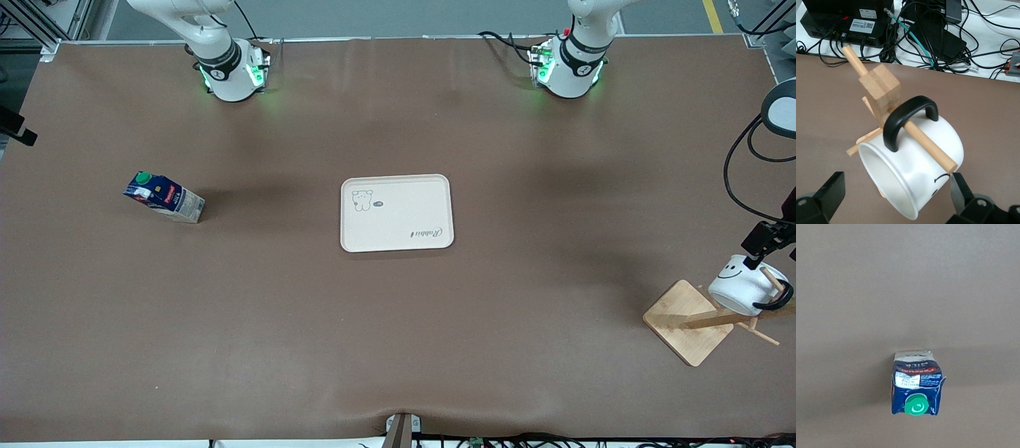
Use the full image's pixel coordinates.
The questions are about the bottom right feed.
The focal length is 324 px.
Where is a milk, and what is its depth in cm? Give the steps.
Position in the image: (917, 389)
Edge pixels: (892, 383), (943, 383)
Apparent span = 943 - 892 = 51 px
Physical span ≈ 7.3 cm
Depth = focal length × physical span / apparent span = 324 × 7.3 / 51 = 46.4 cm
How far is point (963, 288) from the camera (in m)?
0.627
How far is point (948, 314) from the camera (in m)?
0.636
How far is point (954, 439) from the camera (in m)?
0.680
